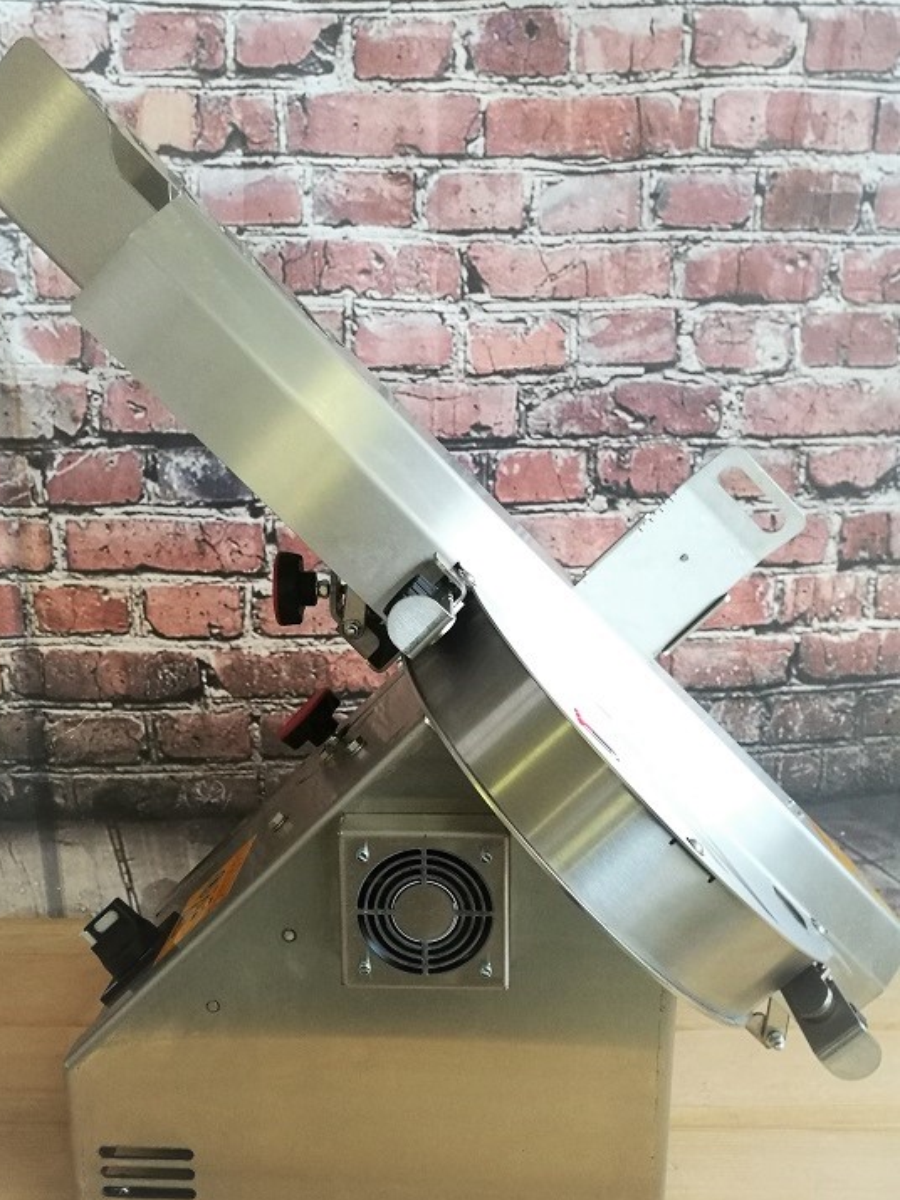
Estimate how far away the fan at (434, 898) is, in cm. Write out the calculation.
Endpoints: (340, 908), (509, 908)
True size: about 10.1 cm
Apparent size = 509 - 340 = 169 px
Focal length: about 1050 px
Distance from the camera = focal length * true size / apparent size = 1050 * 10.1 / 169 = 62.8 cm
